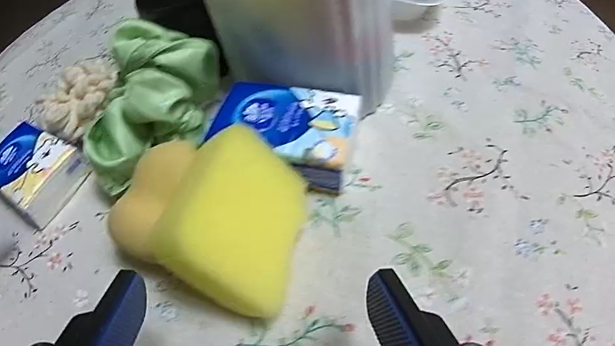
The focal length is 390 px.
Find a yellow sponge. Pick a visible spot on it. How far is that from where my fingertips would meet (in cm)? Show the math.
Where the fingertips would meet: at (258, 283), depth ≈ 12.9 cm
Yellow sponge: at (227, 231), depth ≈ 13.9 cm
Ahead = object depth − fingertip depth = 13.9 − 12.9 = 1.0 cm
Right of the fingertips ≈ -1.1 cm
Down from the fingertips ≈ -1.7 cm
Straight-line distance = √(ahead² + right² + down²) = √(1.0² + (-1.1)² + (-1.7)²) = 2.3 cm
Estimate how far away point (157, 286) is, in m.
0.177
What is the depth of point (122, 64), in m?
0.195
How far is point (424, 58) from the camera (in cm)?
25.1
